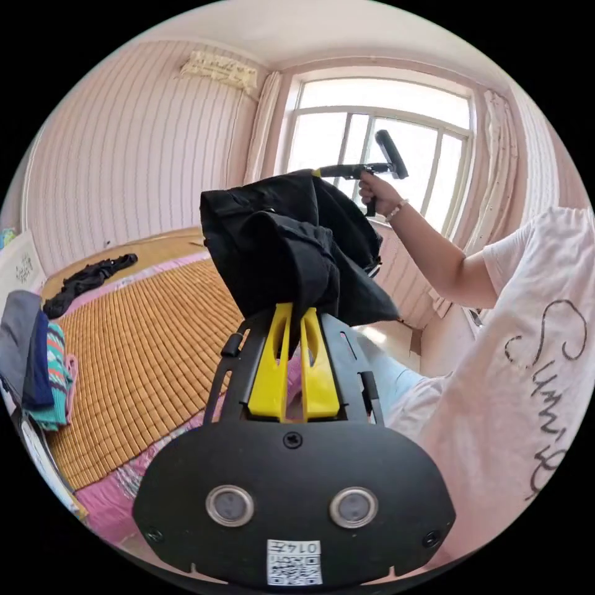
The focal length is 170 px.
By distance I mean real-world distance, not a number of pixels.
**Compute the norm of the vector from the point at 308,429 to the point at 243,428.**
approximately 2 centimetres

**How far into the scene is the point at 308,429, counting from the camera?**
approximately 5 centimetres

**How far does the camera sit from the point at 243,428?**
approximately 5 centimetres

